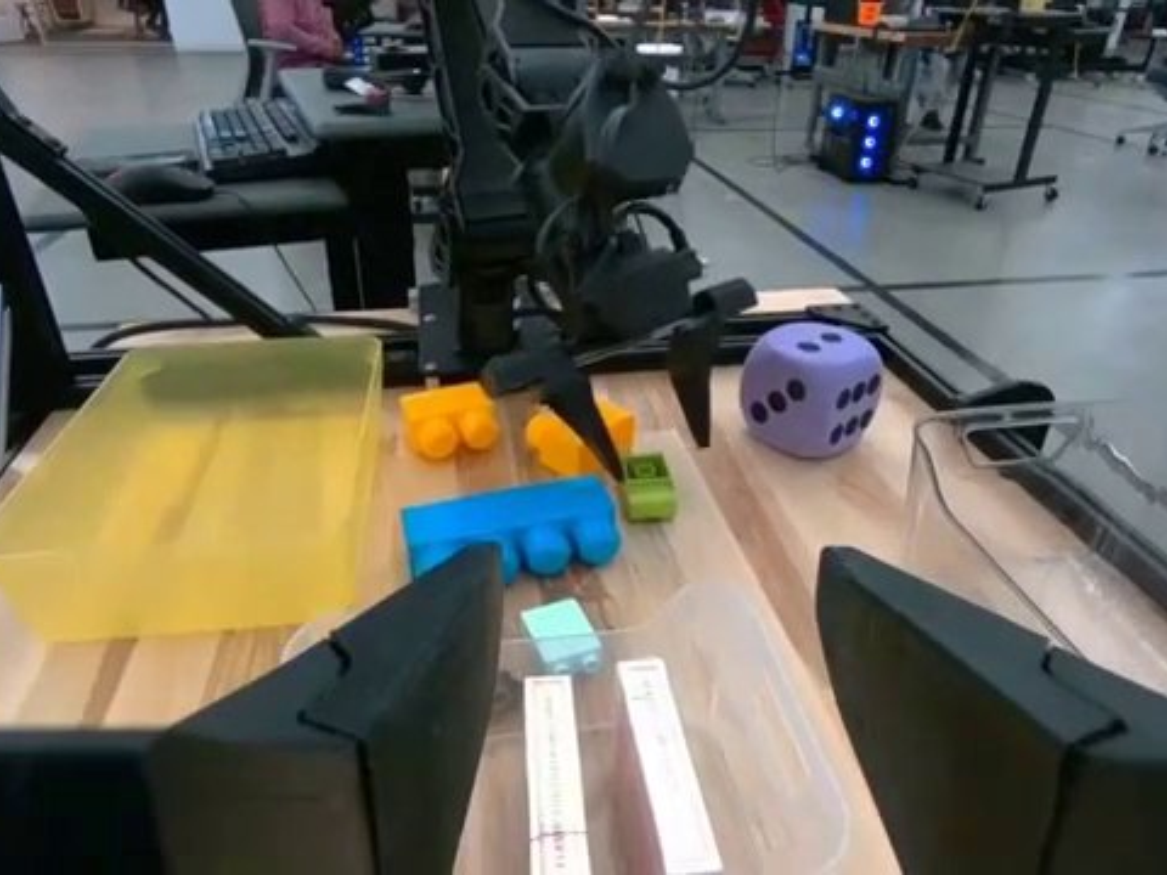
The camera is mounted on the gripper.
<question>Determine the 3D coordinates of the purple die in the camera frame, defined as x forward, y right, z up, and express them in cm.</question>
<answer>(56.8, 16.1, 4.4)</answer>
